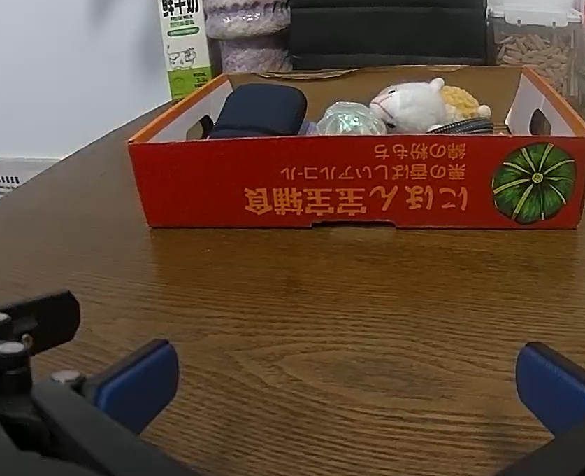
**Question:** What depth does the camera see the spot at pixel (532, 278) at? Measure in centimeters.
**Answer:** 28.6

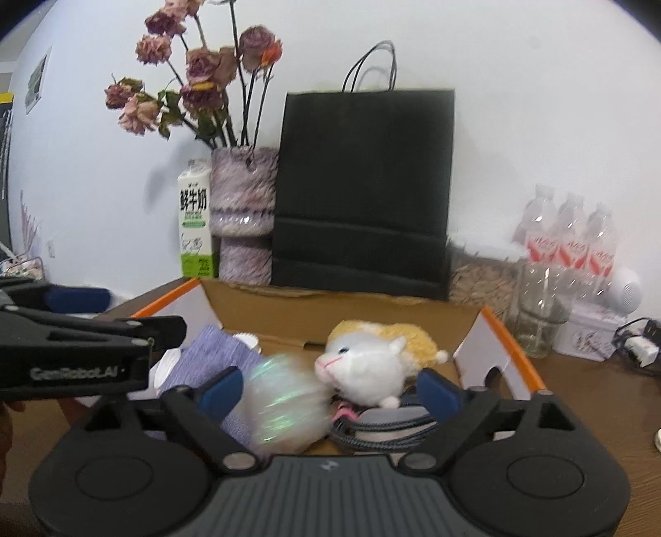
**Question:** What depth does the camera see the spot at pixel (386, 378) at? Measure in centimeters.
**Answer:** 19.6

